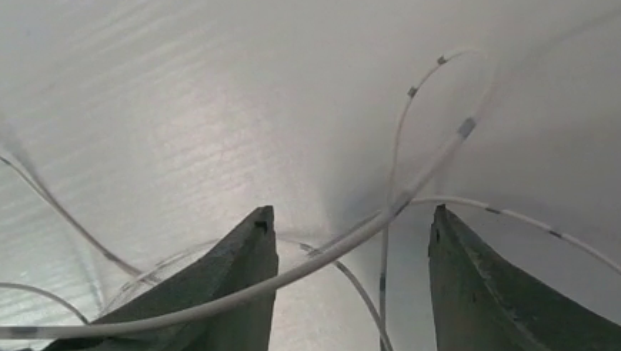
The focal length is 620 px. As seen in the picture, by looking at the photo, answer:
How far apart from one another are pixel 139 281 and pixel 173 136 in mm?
45

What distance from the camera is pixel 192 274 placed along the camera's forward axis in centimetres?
10.3

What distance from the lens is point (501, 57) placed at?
0.477ft

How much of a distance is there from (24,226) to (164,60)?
0.074 metres

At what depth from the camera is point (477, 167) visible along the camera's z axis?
149 millimetres

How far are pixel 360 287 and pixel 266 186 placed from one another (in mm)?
38

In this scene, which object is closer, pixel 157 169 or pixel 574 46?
pixel 574 46

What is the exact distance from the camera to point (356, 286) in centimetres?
16.3

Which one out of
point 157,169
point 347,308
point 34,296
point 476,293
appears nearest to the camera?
point 476,293

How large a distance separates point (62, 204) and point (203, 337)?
137 millimetres

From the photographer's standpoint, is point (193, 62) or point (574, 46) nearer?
point (574, 46)

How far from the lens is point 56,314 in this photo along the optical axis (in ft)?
0.666

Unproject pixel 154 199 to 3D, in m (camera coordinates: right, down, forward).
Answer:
(-0.045, 0.007, 0.186)

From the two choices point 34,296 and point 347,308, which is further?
point 34,296

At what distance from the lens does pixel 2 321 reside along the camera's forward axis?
21.2 cm

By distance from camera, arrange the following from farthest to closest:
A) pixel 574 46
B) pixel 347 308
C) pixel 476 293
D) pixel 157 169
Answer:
pixel 157 169 → pixel 347 308 → pixel 574 46 → pixel 476 293

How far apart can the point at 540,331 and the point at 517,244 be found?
73mm

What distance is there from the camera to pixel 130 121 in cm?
18.8

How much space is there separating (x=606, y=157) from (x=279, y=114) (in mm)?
84

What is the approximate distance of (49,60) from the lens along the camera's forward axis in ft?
0.652

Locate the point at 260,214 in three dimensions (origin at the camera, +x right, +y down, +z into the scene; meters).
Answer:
(-0.011, 0.009, 0.145)

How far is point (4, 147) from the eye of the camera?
0.208 meters

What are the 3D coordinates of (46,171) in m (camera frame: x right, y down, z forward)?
(-0.083, -0.001, 0.202)
